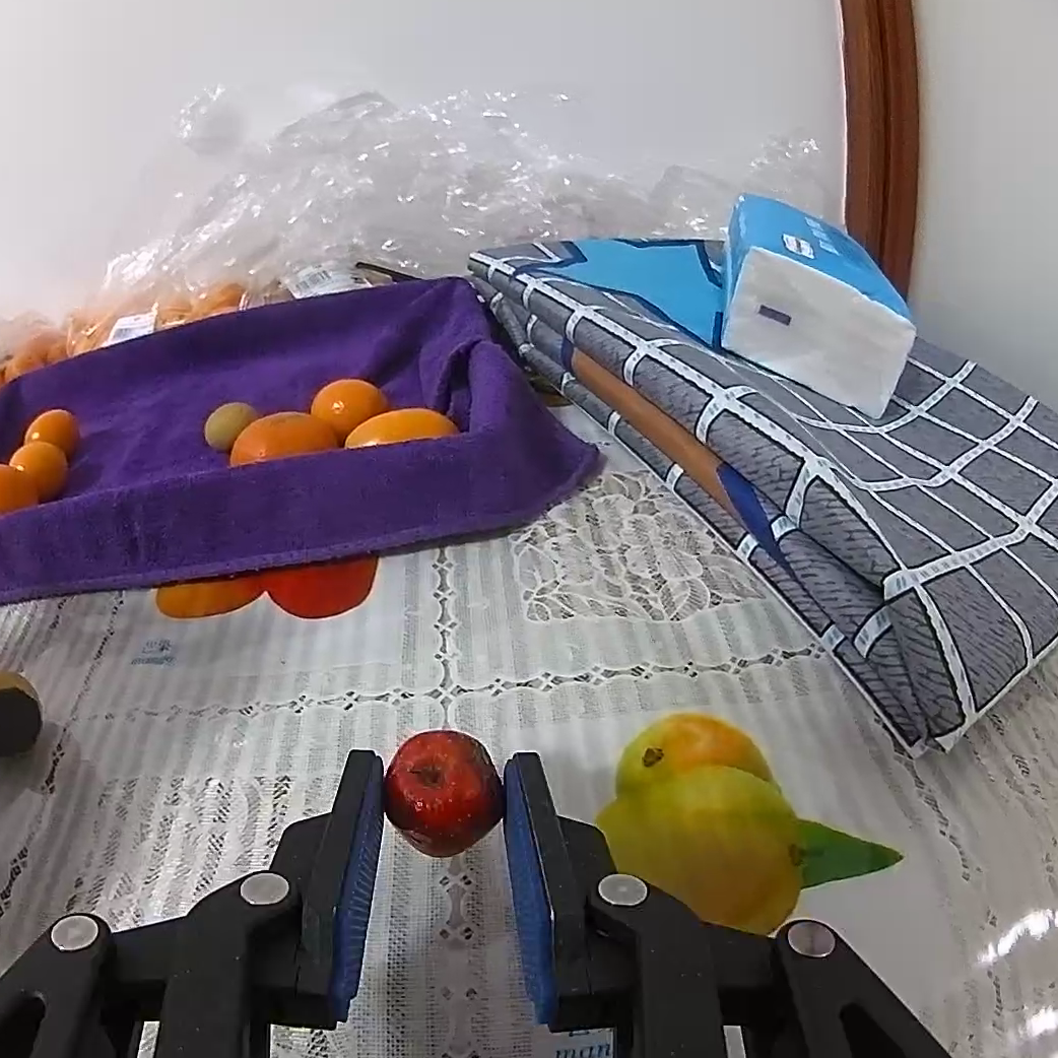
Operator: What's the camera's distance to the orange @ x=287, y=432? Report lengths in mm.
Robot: 217mm
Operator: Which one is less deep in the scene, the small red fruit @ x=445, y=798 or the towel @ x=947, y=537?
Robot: The small red fruit
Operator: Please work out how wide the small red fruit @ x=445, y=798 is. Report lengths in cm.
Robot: 2.2cm
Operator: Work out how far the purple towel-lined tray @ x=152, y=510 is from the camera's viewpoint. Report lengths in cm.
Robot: 19.8cm
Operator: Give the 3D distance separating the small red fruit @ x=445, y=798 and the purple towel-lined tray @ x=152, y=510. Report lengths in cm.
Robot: 15.1cm
